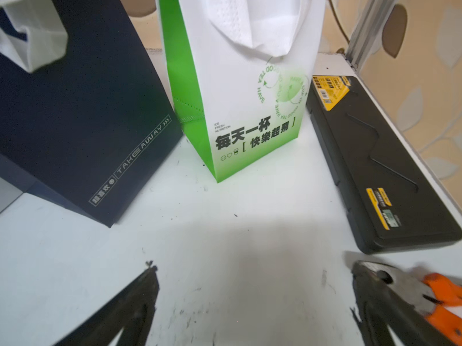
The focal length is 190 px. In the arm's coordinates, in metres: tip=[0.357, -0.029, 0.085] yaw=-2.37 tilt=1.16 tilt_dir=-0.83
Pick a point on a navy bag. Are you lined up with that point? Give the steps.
Navy bag: at (61, 119)
Where the gripper would land if it went straight down: (246, 303)
Offset right in the image: about -0.131 m
Offset up in the image: about 0.083 m
Image right, in the arm's axes = (cos(yaw), sin(yaw)) = (cos(-2.37), sin(-2.37)) = (-0.717, -0.697)
Image up, in the arm's axes = (-sin(yaw), cos(yaw)) = (0.697, -0.717)
Move = offset right * image right + offset up * image up = -0.131 * (-0.717, -0.697) + 0.083 * (0.697, -0.717) = (0.152, 0.032) m
New position = tip + move = (0.357, -0.029) + (0.152, 0.032) = (0.509, 0.003) m
Length of the move = sqrt(0.152^2 + 0.032^2) = 0.155 m
Lined up (within 0.02 m)? 0.155 >= 0.02, so no
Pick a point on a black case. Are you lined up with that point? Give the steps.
Black case: at (391, 165)
Where the gripper would land if it went straight down: (246, 303)
Offset right in the image: about 0.152 m
Offset up in the image: about 0.117 m
Image right, in the arm's axes = (cos(yaw), sin(yaw)) = (cos(-2.37), sin(-2.37)) = (-0.717, -0.697)
Image up, in the arm's axes = (-sin(yaw), cos(yaw)) = (0.697, -0.717)
Move = offset right * image right + offset up * image up = 0.152 * (-0.717, -0.697) + 0.117 * (0.697, -0.717) = (-0.027, -0.190) m
New position = tip + move = (0.357, -0.029) + (-0.027, -0.190) = (0.330, -0.219) m
Length of the move = sqrt((-0.027)^2 + (-0.190)^2) = 0.192 m
Lined up (within 0.02 m)? 0.192 >= 0.02, so no
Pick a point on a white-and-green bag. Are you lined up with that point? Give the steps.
White-and-green bag: at (240, 104)
Where the gripper would land if it went straight down: (246, 303)
Offset right in the image: about -0.012 m
Offset up in the image: about 0.121 m
Image right, in the arm's axes = (cos(yaw), sin(yaw)) = (cos(-2.37), sin(-2.37)) = (-0.717, -0.697)
Image up, in the arm's axes = (-sin(yaw), cos(yaw)) = (0.697, -0.717)
Move = offset right * image right + offset up * image up = -0.012 * (-0.717, -0.697) + 0.121 * (0.697, -0.717) = (0.093, -0.078) m
New position = tip + move = (0.357, -0.029) + (0.093, -0.078) = (0.450, -0.107) m
Length of the move = sqrt(0.093^2 + (-0.078)^2) = 0.121 m
Lined up (within 0.02 m)? 0.121 >= 0.02, so no
